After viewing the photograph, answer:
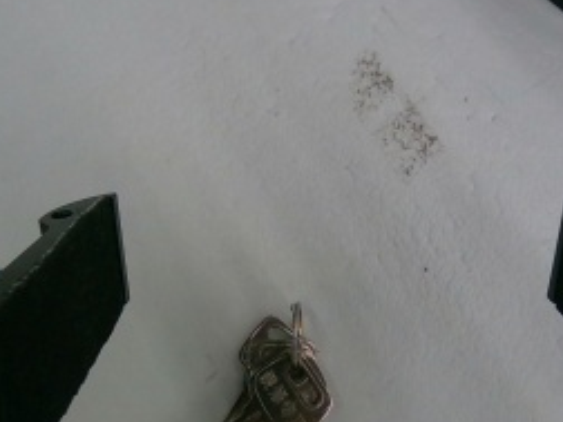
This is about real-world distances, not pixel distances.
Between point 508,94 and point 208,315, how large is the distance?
0.485 feet

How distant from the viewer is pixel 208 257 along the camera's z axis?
176 millimetres

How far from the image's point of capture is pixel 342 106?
0.192 m

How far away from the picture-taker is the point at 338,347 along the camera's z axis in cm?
17.0

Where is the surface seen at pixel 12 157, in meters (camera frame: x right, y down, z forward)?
(-0.102, -0.020, 0.182)

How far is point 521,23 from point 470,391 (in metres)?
0.153

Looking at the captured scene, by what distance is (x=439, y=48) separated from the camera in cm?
20.1

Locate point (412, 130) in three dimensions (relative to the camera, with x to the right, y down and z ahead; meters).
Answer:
(0.052, -0.032, 0.191)

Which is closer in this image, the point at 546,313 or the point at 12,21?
the point at 546,313

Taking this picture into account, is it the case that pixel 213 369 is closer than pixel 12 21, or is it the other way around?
pixel 213 369

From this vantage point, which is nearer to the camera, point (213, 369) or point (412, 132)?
point (213, 369)

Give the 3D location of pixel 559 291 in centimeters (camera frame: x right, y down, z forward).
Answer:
(5.9, 1.7, 10.3)

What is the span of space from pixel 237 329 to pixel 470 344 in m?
0.082

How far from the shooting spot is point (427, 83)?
0.197 meters

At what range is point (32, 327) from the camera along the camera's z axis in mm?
66

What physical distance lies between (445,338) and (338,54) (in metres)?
0.118

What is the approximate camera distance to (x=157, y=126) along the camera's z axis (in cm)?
18.7

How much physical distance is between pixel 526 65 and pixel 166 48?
14.9 cm

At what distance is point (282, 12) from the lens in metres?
0.202

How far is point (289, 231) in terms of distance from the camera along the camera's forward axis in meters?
0.179

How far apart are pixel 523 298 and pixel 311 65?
12.0cm
